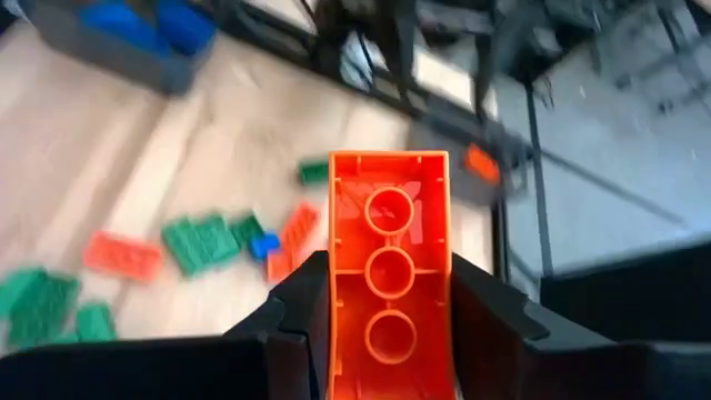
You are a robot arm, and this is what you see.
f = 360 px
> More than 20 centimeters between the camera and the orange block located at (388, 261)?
nope
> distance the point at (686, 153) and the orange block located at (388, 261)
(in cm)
roughly 416.3 centimeters
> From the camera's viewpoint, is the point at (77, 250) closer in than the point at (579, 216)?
yep
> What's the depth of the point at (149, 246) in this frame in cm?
roughly 37.8 centimeters
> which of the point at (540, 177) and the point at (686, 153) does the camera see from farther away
the point at (686, 153)
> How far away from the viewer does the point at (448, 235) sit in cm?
roughly 9.7 centimeters
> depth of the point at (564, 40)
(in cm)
roughly 28.7 centimeters
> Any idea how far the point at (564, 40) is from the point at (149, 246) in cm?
roughly 43.7 centimeters
